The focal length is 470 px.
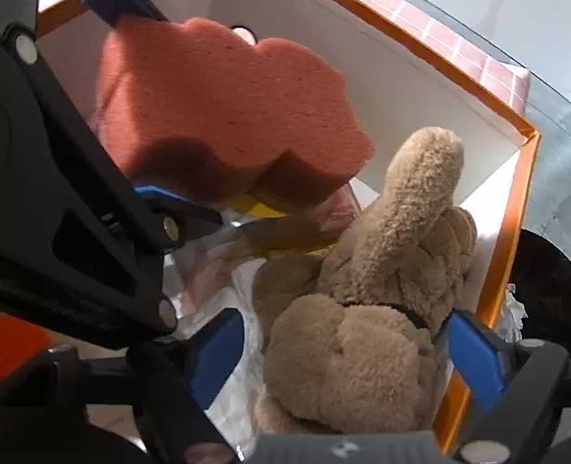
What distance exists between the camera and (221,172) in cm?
16.1

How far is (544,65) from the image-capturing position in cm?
128.4

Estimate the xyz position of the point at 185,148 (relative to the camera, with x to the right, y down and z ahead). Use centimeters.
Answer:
(-3.4, -2.7, 15.3)

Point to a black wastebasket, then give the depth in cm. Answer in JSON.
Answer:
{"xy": [551, 293], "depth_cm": 61.2}

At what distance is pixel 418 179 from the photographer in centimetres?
16.2

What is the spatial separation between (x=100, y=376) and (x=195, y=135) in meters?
0.089

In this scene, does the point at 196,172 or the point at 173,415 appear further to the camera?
the point at 196,172

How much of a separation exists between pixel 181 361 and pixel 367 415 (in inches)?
2.44

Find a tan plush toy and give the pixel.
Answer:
[375, 305]

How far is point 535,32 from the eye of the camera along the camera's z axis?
1223 millimetres

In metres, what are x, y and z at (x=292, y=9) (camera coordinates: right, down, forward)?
(0.001, -0.126, 0.248)

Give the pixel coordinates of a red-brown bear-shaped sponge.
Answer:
[224,103]

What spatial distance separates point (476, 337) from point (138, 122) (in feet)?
0.385

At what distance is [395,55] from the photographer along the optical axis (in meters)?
0.237

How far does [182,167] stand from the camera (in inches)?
6.27

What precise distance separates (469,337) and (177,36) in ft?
0.470

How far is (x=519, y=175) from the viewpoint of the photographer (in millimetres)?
211

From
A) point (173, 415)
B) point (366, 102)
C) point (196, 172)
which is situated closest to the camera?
point (173, 415)

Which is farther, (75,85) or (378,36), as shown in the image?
(378,36)

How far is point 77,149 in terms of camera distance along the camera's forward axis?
0.110m
